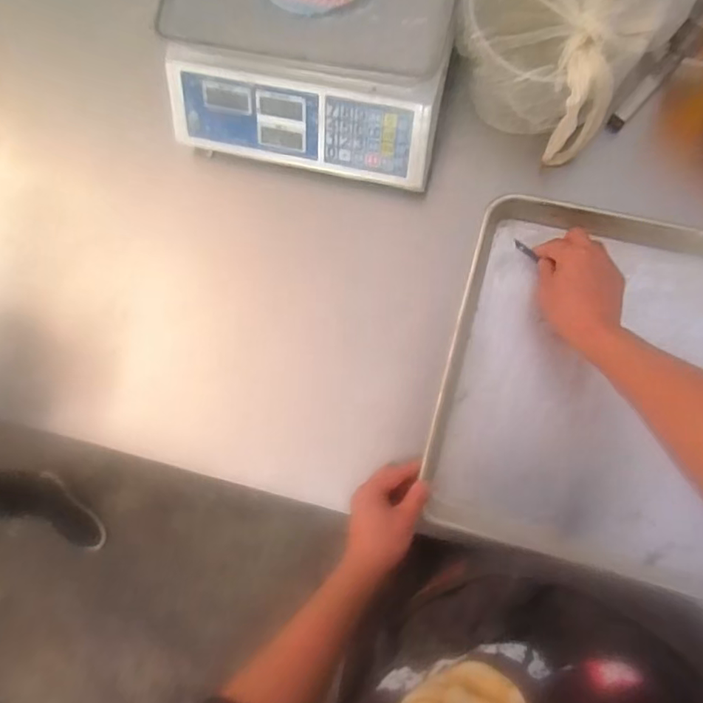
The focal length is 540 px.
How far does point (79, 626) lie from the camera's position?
162.3cm

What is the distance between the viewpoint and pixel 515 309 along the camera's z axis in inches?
26.01

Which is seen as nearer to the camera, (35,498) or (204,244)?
(204,244)

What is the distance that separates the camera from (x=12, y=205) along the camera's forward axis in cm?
86.1

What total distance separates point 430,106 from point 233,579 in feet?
4.635

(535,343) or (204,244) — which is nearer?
(535,343)

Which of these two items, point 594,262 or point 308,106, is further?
point 308,106

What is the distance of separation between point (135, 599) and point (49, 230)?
3.895ft

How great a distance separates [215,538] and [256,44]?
4.398ft

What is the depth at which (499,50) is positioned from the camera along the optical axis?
0.574 m

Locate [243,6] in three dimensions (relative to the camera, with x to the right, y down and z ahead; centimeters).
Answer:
(-12.0, -39.1, 64.2)

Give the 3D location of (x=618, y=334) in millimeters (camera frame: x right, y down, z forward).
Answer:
(260, -16, 505)

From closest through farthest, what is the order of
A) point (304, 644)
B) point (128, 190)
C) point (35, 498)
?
point (304, 644), point (128, 190), point (35, 498)

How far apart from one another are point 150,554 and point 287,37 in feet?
4.830

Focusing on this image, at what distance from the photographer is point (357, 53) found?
617mm

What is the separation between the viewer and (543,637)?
0.399m

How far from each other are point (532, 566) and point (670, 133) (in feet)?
1.976

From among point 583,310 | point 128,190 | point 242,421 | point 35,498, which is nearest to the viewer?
point 583,310

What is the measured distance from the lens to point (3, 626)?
164.6cm

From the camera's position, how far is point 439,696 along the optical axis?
1.004 ft

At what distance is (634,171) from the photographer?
0.743 meters

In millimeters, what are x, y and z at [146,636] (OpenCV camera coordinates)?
(-597, 846, 1605)

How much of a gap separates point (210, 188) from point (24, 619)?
152.2cm
